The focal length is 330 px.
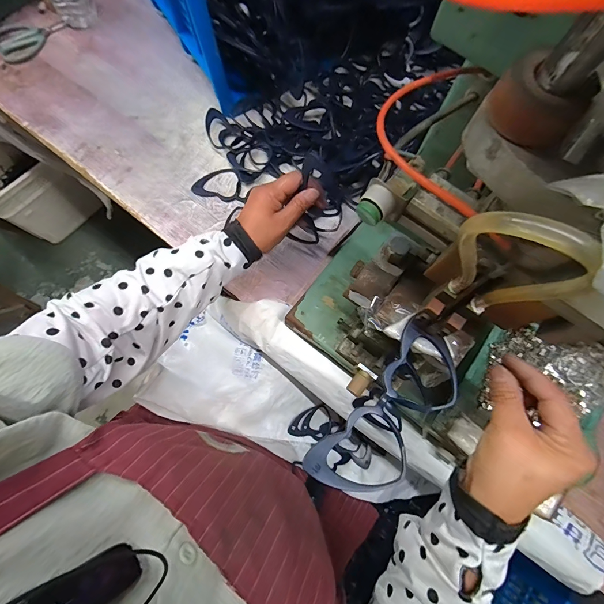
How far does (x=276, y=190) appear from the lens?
360mm

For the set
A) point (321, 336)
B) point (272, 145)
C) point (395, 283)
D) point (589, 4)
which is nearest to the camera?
point (589, 4)

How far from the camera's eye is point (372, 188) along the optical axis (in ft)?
0.719

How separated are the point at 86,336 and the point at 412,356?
317 millimetres

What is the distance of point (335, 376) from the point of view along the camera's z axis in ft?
1.478

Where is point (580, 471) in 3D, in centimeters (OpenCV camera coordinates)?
(18.3, 11.1, 21.7)

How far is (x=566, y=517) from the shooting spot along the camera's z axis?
41.0 cm

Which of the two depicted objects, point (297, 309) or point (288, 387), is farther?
point (288, 387)

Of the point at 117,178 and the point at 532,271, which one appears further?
the point at 117,178

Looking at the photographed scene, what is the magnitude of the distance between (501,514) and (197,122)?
24.73 inches

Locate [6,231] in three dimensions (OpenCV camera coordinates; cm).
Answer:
(-103.3, -24.7, 115.7)

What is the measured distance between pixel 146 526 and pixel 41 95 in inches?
26.86

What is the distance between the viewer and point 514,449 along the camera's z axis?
0.230 meters

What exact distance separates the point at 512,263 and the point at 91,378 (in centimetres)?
34.4

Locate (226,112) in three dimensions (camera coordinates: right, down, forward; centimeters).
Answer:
(-12.3, -30.6, 53.5)

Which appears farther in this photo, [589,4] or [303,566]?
[303,566]

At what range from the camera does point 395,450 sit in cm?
43.2

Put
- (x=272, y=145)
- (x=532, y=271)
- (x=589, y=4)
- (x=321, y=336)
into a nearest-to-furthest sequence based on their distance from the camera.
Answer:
(x=589, y=4) → (x=532, y=271) → (x=321, y=336) → (x=272, y=145)

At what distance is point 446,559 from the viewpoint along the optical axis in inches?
9.92

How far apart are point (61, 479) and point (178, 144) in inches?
19.67

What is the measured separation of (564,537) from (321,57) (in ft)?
2.457

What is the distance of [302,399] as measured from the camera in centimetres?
55.4

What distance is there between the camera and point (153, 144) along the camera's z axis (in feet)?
1.759
